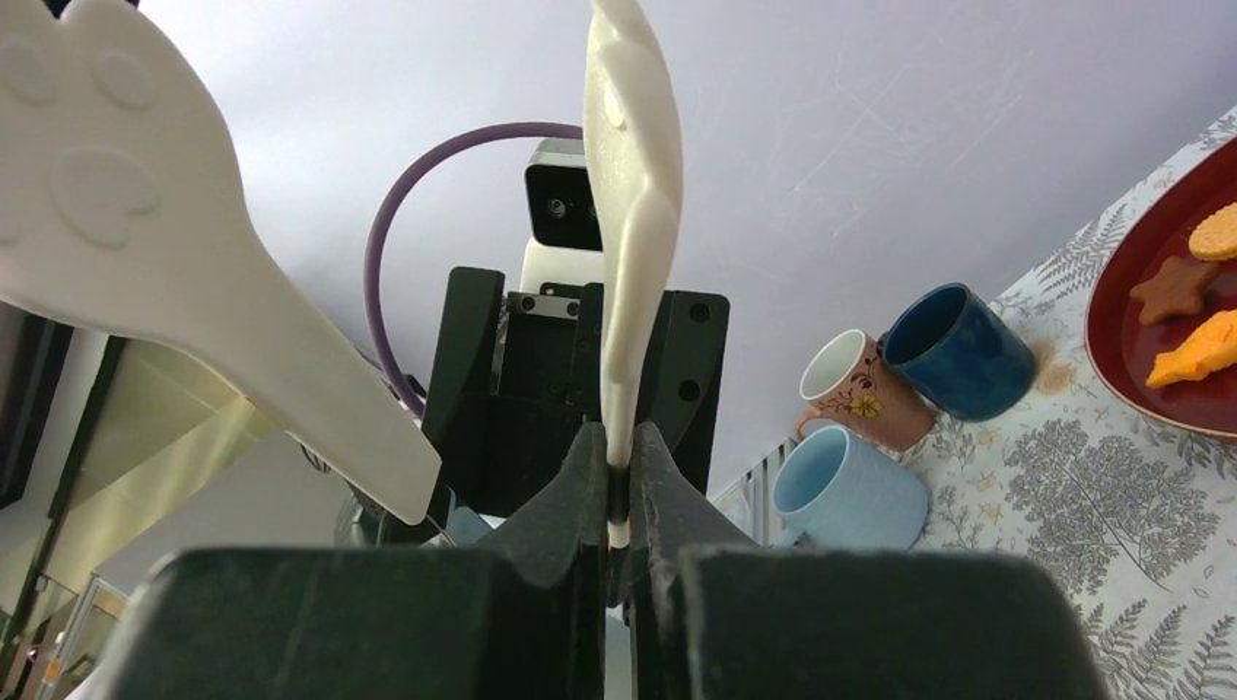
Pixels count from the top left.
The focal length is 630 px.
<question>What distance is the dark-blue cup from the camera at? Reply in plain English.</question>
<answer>The z-distance from the camera to the dark-blue cup is 0.485 metres.</answer>
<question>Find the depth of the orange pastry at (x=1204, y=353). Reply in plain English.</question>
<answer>The orange pastry at (x=1204, y=353) is at a depth of 0.368 metres.</answer>
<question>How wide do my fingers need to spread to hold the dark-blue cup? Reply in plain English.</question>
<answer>The physical width of the dark-blue cup comes out to 0.114 metres.</answer>
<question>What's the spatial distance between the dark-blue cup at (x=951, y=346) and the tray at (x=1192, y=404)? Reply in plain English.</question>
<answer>The tray at (x=1192, y=404) lies at a distance from the dark-blue cup at (x=951, y=346) of about 0.147 metres.</answer>
